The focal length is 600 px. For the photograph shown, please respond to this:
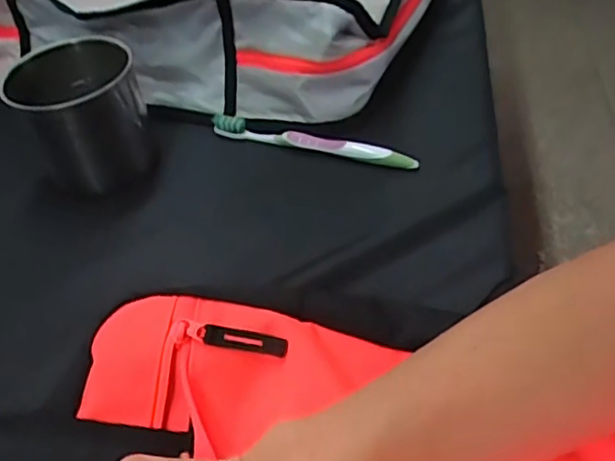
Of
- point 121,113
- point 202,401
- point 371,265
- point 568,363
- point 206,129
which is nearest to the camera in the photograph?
point 568,363

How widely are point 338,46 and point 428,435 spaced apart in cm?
34.5

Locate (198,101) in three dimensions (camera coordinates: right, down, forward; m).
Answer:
(-0.103, -0.122, 0.574)

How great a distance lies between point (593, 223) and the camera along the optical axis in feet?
4.981

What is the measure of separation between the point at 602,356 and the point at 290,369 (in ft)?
0.504

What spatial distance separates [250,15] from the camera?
52.3 cm

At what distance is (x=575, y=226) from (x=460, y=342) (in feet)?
4.432

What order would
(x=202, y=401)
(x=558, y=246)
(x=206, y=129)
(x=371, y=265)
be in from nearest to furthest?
(x=202, y=401) → (x=371, y=265) → (x=206, y=129) → (x=558, y=246)

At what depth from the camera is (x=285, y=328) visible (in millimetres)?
334

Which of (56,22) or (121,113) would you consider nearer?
(121,113)

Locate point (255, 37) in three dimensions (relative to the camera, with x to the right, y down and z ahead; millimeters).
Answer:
(-46, -170, 532)

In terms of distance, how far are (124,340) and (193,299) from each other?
0.042 meters

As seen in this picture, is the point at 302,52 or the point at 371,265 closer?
the point at 371,265

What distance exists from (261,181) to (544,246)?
1096 mm

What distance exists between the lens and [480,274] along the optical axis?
41.6 cm

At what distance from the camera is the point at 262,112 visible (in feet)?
1.816

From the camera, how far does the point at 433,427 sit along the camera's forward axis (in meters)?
0.259

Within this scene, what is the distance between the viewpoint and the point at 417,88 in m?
0.704

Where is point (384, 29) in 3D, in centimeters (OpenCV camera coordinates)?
(7.6, -19.7, 59.1)

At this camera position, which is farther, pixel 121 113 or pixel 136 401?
pixel 121 113

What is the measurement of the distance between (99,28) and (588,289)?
1.635 feet

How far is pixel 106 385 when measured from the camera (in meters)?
0.311

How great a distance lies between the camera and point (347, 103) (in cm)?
54.2
